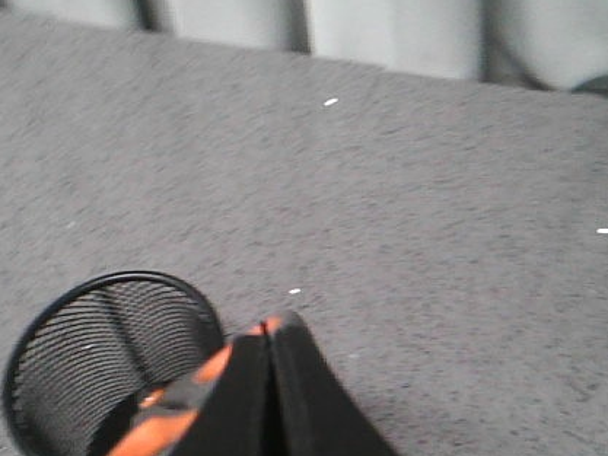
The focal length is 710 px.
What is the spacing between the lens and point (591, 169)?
449mm

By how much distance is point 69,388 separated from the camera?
32.0 cm

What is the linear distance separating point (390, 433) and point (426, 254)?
110 millimetres

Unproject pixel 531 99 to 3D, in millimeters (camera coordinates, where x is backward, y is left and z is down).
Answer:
(-491, -154, -88)

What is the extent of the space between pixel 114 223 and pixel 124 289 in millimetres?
154

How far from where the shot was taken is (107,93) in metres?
0.54

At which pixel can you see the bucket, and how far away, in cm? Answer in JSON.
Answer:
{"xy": [111, 280], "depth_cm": 30.4}

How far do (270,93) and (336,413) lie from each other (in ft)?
1.48

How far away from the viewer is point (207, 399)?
91 millimetres

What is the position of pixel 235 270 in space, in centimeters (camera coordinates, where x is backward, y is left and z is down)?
(-42.2, 4.1, 2.5)

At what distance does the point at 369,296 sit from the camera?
1.327 feet

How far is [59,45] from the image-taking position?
58.4 centimetres

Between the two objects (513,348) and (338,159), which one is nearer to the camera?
(513,348)

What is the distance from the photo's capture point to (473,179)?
1.483 feet

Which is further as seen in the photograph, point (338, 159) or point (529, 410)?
point (338, 159)

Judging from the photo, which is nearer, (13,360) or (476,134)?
(13,360)

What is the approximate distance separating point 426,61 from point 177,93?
0.609 feet

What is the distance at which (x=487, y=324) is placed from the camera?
0.39m

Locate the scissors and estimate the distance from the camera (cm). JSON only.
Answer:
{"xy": [153, 433], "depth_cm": 22.8}
